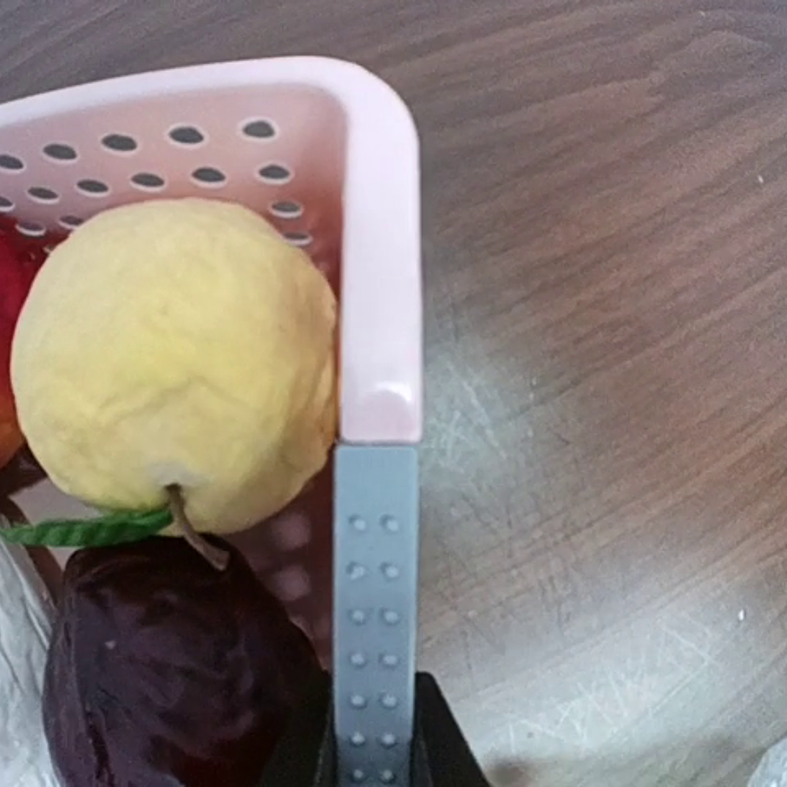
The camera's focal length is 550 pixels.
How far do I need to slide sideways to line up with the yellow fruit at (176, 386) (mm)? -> 32 millimetres to the left
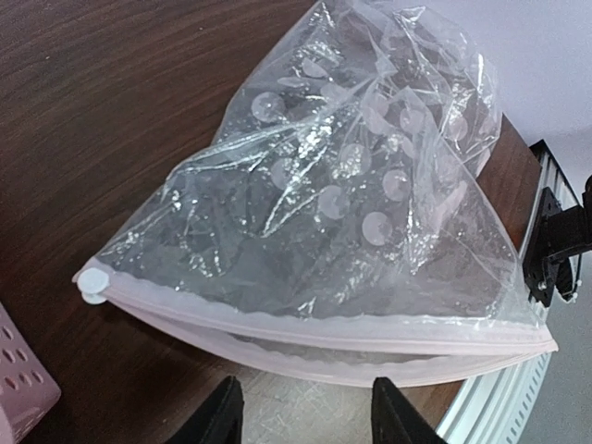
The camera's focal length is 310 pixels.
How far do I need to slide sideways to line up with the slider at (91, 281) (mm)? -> 99 millimetres to the left
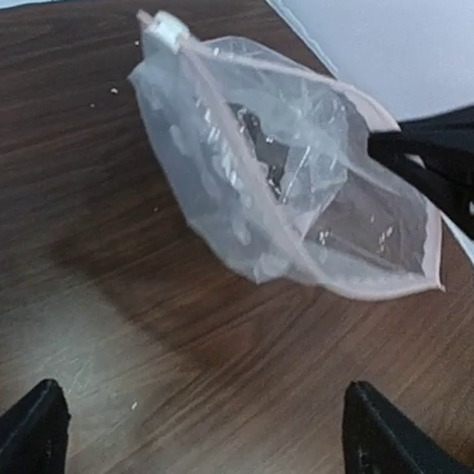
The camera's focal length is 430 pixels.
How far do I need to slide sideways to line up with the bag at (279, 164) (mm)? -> 37 millimetres to the right
